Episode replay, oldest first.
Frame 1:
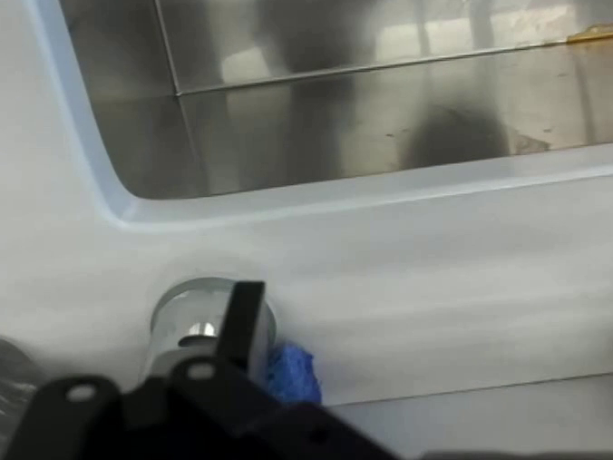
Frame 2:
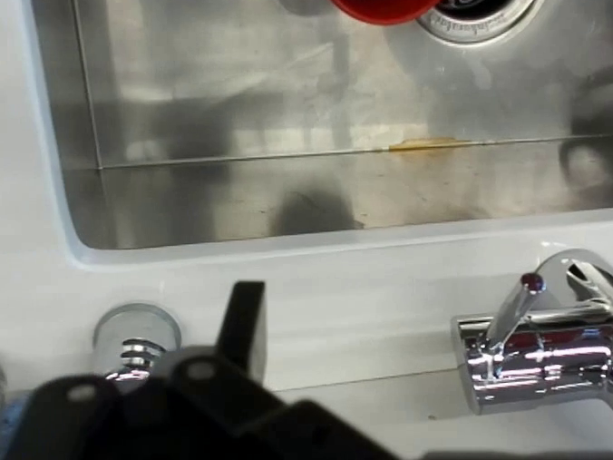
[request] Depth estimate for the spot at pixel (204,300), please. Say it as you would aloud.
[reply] fourteen inches
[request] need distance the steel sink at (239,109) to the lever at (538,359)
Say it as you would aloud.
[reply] eleven inches
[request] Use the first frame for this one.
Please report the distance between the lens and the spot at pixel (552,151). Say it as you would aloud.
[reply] nine inches
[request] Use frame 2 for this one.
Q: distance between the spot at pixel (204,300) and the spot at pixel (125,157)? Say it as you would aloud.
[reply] seven inches
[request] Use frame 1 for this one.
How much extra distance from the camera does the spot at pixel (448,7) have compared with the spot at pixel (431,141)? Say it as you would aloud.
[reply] four inches
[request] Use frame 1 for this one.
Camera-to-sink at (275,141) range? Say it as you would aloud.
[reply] twelve inches
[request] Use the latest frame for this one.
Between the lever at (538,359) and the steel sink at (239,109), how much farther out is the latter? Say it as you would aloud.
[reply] seven inches
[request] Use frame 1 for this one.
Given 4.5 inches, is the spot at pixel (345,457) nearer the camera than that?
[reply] yes
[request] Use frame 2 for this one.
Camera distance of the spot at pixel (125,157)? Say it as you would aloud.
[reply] nineteen inches
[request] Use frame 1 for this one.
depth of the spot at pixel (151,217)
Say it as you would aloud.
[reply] nine inches
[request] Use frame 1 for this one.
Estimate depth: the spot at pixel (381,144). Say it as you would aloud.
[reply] eleven inches
